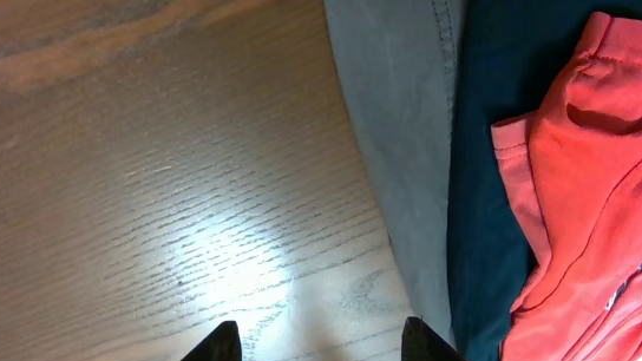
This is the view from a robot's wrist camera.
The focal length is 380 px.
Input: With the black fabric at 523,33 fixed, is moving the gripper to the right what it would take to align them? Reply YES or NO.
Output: YES
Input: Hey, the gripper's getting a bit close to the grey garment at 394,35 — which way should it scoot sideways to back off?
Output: left
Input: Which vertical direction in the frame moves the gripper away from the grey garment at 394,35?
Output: down
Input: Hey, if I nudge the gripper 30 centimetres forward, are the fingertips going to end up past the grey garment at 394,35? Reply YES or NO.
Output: YES
